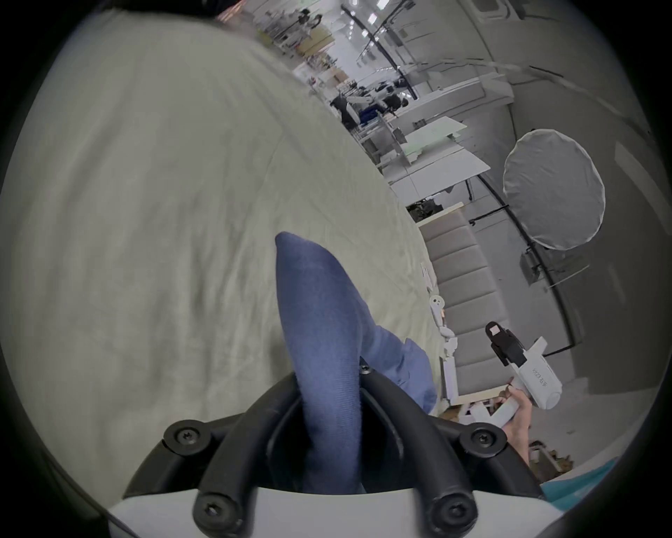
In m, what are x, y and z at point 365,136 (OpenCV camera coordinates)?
(0.652, -3.008, 3.816)

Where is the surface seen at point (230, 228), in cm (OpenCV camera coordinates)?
(-8.9, -3.5, 15.0)

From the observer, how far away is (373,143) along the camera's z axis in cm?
466.9

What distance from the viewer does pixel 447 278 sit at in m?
1.050

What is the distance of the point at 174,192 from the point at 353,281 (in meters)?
0.248

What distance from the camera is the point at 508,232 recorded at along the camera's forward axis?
5.933 metres

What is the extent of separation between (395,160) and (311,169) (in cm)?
445.3

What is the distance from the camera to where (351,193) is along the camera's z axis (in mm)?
434

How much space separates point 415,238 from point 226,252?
102.7 cm

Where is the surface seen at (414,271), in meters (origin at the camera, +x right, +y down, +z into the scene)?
(0.290, 0.007, 0.699)

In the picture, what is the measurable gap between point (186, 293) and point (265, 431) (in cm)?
10.0

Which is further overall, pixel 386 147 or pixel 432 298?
pixel 386 147

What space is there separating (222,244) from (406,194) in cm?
335.6

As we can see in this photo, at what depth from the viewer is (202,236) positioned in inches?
4.96

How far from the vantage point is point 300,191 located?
0.261 m

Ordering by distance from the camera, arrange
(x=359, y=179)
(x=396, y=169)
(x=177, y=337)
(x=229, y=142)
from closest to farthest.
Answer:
(x=177, y=337) < (x=229, y=142) < (x=359, y=179) < (x=396, y=169)

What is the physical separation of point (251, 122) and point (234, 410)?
12.94 inches

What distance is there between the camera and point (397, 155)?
372.8cm

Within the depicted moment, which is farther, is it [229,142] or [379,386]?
[229,142]

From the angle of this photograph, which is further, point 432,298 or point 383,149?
point 383,149

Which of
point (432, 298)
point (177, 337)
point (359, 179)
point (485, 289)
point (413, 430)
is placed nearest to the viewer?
point (413, 430)

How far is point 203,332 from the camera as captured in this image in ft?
0.350

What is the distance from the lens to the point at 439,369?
56.2 centimetres
